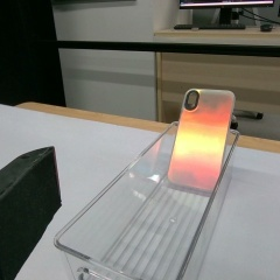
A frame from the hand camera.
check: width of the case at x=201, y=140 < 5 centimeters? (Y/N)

N

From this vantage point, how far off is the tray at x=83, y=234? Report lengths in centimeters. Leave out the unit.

21.7

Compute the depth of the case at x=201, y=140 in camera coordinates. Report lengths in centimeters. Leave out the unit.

35.6

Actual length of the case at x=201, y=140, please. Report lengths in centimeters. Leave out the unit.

14.2

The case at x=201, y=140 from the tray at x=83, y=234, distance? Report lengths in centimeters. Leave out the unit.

20.4

